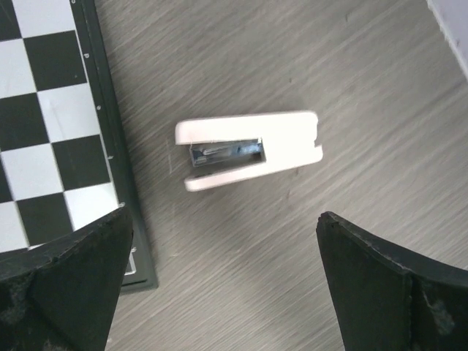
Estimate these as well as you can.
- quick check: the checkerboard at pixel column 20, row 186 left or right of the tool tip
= left
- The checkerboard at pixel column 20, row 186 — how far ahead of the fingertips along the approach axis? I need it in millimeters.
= 56
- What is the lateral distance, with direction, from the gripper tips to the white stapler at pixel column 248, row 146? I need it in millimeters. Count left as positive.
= -16
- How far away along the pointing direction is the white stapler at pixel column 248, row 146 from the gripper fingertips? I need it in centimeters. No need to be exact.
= 8
